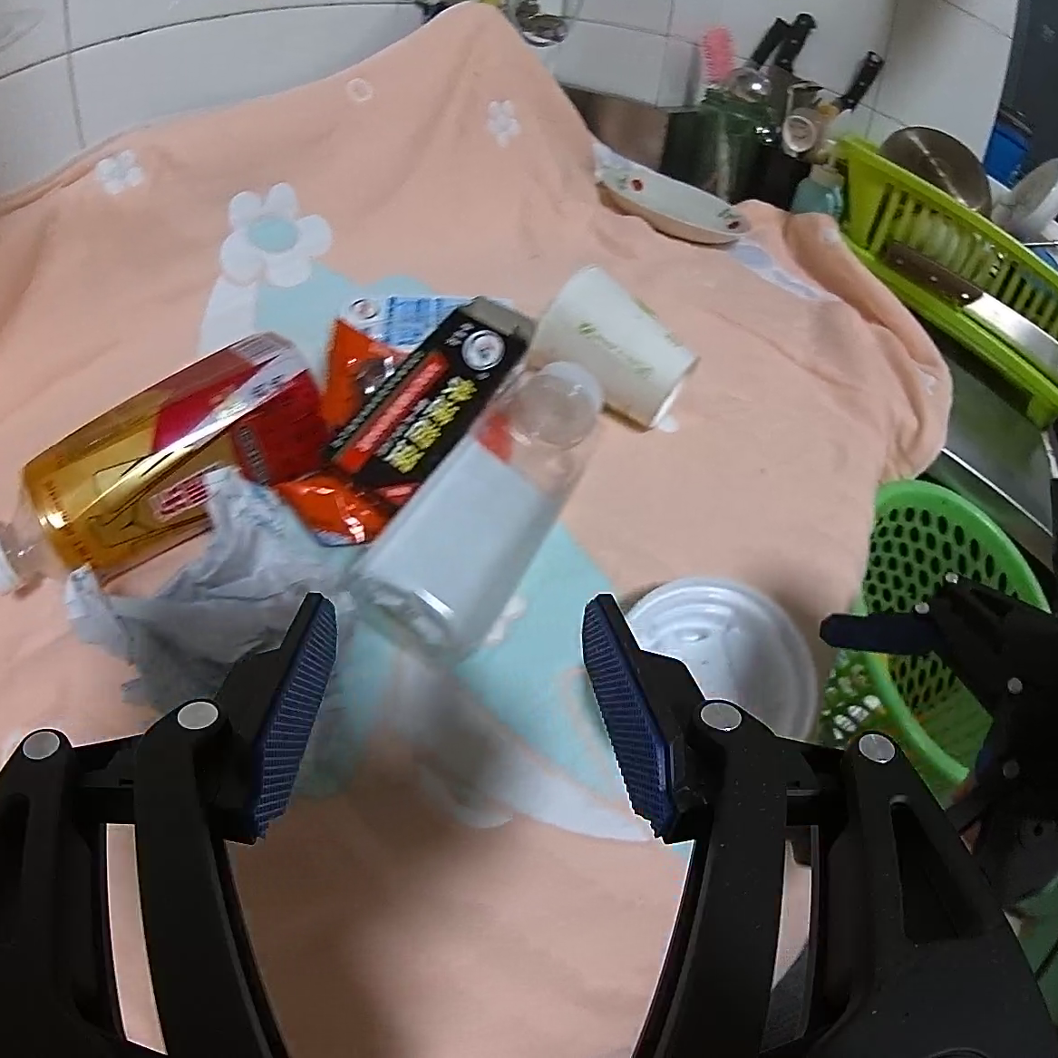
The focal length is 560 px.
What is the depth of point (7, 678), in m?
0.178
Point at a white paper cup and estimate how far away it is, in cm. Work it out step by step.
Pixel: (598, 327)
Edge pixels: (550, 306), (681, 385)
Size in the image = √((681 - 550)² + (385 - 306)²) = 153 px
Real size ≈ 8.4 cm
Distance from the camera = focal length · real size / size in the image = 560 · 8.4 / 153 = 30.7 cm
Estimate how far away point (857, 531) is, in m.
0.272
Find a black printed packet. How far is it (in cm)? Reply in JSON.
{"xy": [427, 405], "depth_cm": 24.6}
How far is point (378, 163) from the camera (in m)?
0.443
